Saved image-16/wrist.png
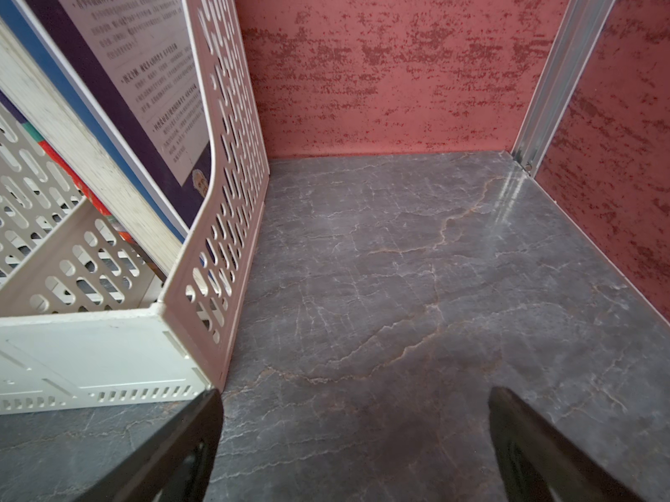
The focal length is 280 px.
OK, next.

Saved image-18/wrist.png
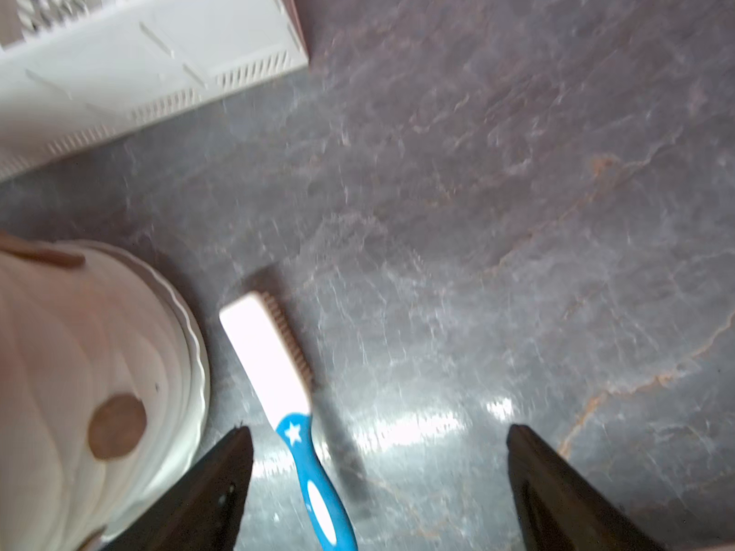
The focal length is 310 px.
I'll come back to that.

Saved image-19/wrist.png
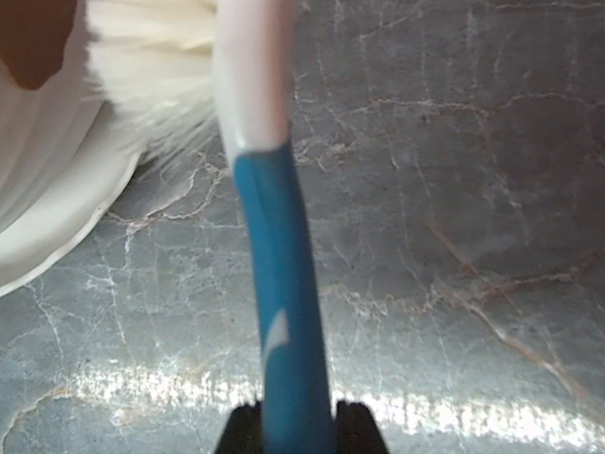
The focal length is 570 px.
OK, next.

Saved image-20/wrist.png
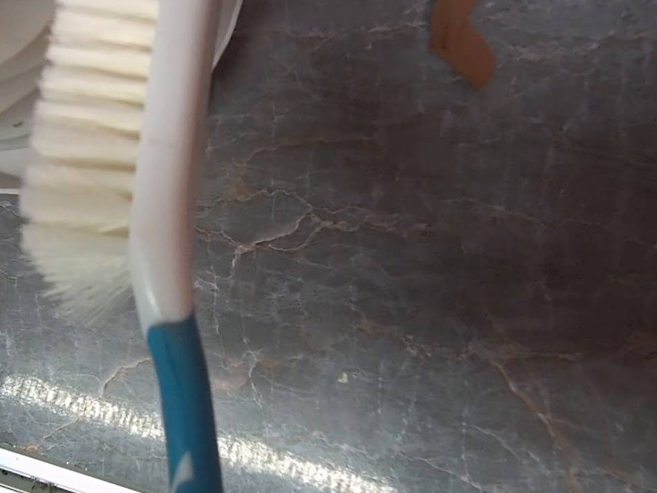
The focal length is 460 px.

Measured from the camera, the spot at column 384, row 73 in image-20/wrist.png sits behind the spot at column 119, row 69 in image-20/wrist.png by 15.2 cm.
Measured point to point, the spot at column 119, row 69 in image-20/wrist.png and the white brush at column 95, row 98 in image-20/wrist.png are 0.7 cm apart.
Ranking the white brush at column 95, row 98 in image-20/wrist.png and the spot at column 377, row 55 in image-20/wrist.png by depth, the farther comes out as the spot at column 377, row 55 in image-20/wrist.png.
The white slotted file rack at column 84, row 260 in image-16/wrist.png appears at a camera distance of 20.6 cm.
